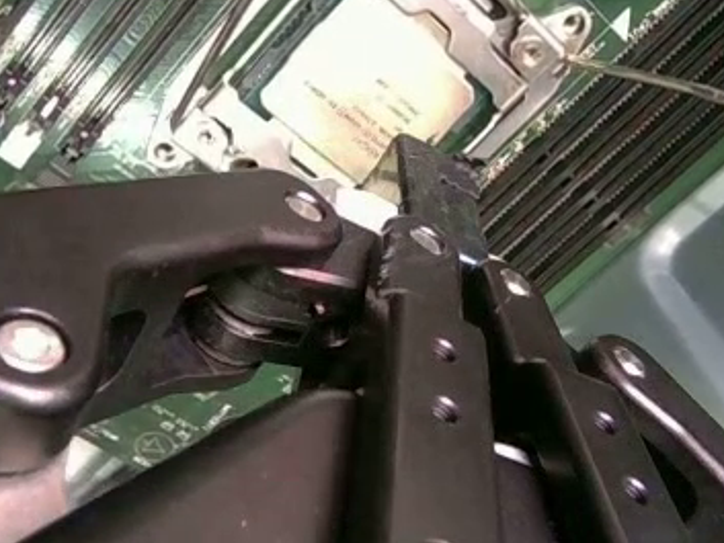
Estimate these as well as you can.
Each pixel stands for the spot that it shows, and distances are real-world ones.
Find the distance between point x=696, y=486 and point x=320, y=535. Roughly is fine.

Estimated: 60 mm.

Of the two, point x=236, y=281 and point x=238, y=505, which one is farther back?

Point x=236, y=281 is the more distant one.

depth from camera for point x=696, y=486
Roughly is fine.

The camera is 109 mm from point x=696, y=486.

